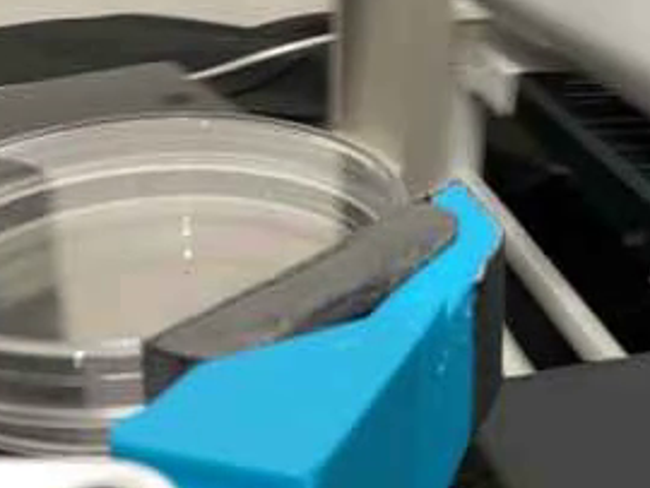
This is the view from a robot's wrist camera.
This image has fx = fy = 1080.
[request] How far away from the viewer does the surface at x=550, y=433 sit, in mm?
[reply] 265 mm.
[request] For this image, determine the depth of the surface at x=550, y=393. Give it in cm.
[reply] 27.7 cm.
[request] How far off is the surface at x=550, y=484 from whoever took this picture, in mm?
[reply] 250 mm.
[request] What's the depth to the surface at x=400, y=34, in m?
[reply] 0.320 m.
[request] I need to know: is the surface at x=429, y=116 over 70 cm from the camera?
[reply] No.
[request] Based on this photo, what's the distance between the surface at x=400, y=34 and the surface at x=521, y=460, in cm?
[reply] 13.1 cm.
